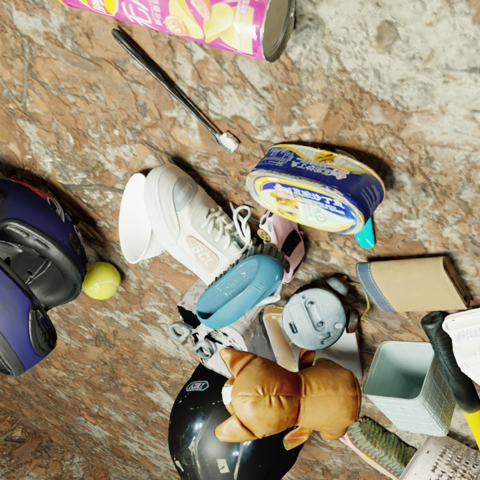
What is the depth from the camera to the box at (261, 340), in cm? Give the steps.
Opposite edges: (168, 327), (363, 374)
Physical size across the line of sight ≈ 30.2 cm
Apparent size = √((363 - 168)² + (374 - 327)²) = 201 px
Focal length ≈ 610 px
Distance from the camera = focal length · physical size / apparent size = 610 · 30.2 / 201 = 91.7 cm
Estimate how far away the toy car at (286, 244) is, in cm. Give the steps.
Opposite edges: (266, 211), (296, 272)
Physical size across the line of sight ≈ 8.4 cm
Apparent size = √((296 - 266)² + (272 - 211)²) = 68 px
Distance from the camera = focal length · physical size / apparent size = 610 · 8.4 / 68 = 75.4 cm
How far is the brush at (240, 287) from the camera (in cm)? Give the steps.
Opposite edges: (202, 324), (282, 253)
Physical size across the line of sight ≈ 12.7 cm
Apparent size = √((282 - 202)² + (324 - 253)²) = 107 px
Distance from the camera = focal length · physical size / apparent size = 610 · 12.7 / 107 = 72.4 cm
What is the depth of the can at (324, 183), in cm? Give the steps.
Opposite edges: (252, 169), (378, 205)
Physical size across the line of sight ≈ 13.8 cm
Apparent size = √((378 - 252)² + (205 - 169)²) = 131 px
Distance from the camera = focal length · physical size / apparent size = 610 · 13.8 / 131 = 64.3 cm
